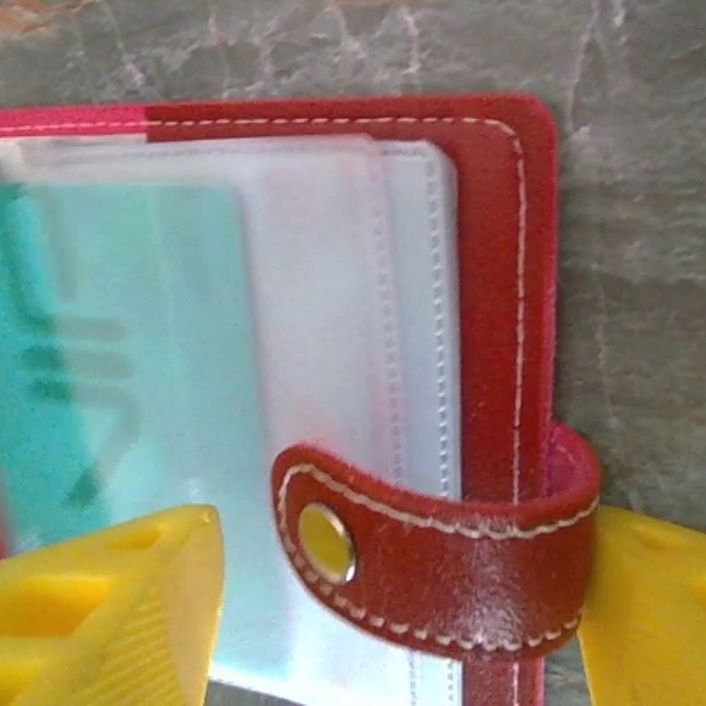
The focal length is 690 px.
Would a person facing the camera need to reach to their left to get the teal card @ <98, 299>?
No.
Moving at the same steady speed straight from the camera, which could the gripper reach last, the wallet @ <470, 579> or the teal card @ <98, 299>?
The teal card.
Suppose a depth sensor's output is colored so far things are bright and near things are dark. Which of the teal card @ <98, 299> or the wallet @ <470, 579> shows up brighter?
The teal card.
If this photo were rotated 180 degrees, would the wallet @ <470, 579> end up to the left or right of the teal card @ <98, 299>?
Left.
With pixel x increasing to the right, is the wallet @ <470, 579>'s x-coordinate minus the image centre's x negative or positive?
Positive.
